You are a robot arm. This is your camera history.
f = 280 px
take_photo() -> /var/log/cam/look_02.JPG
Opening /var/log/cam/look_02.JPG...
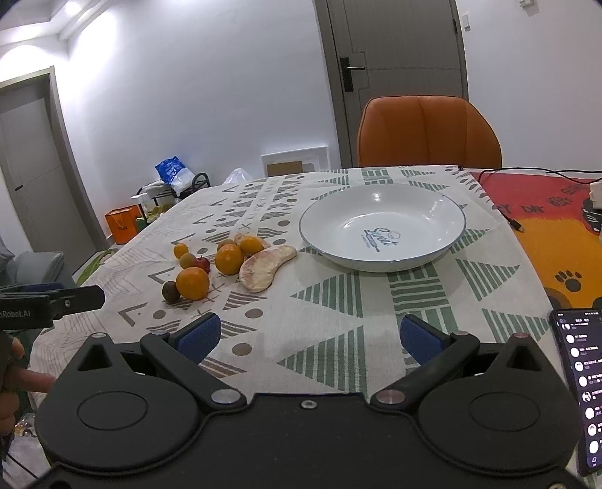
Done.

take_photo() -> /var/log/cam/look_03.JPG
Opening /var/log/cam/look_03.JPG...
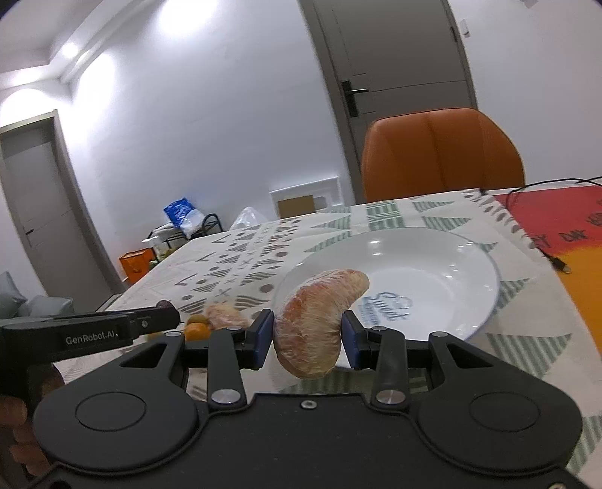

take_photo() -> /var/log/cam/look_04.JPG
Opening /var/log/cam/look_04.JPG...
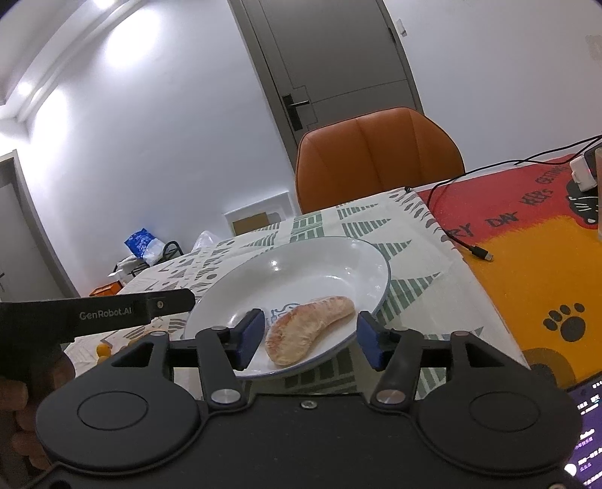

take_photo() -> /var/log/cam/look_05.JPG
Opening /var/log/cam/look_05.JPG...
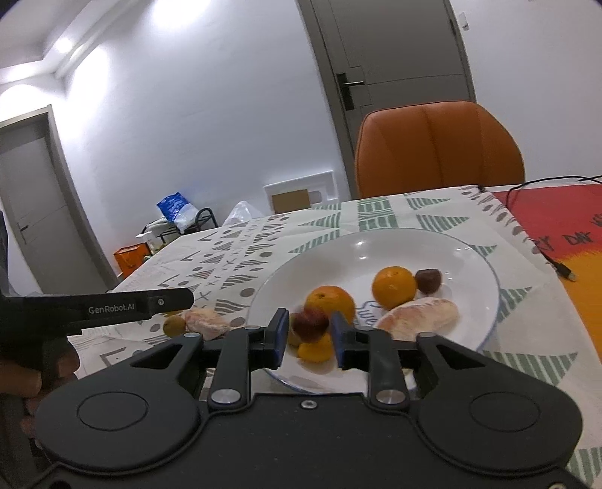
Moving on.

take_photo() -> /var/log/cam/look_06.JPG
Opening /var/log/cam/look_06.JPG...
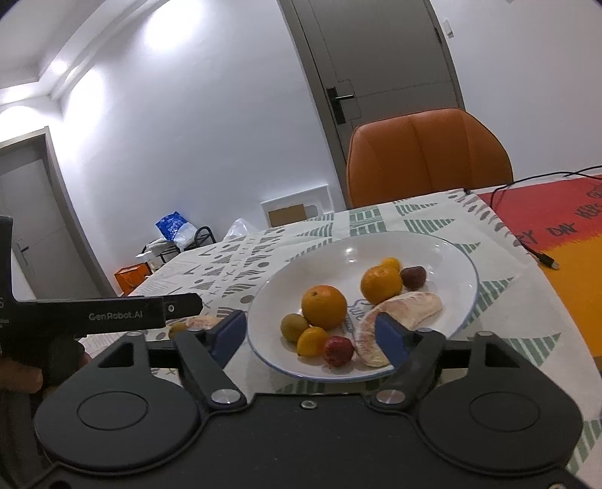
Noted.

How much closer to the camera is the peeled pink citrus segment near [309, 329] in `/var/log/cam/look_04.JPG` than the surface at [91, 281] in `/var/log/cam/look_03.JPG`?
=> 194.8cm
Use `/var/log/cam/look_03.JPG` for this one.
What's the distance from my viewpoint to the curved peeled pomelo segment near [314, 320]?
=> 12.6cm
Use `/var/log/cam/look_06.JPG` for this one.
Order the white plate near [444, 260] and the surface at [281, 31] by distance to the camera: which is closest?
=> the white plate near [444, 260]
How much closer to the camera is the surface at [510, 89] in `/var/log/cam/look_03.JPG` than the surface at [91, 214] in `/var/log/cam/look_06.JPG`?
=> 131.2cm
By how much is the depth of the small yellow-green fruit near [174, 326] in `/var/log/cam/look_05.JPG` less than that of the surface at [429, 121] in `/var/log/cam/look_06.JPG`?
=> 42.7cm
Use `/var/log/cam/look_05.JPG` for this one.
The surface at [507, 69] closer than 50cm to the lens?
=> no
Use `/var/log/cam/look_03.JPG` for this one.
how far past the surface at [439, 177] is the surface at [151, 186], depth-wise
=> 131.3cm
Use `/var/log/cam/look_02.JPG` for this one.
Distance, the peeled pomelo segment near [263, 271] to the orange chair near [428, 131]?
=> 75.9cm
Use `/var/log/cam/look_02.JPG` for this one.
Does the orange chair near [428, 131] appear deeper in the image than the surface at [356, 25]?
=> no
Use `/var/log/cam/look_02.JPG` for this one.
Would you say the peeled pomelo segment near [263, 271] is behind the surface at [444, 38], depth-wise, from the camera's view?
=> no
